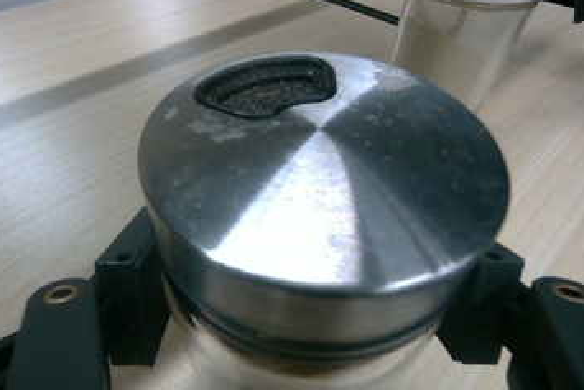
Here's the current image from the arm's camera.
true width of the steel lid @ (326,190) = 58mm
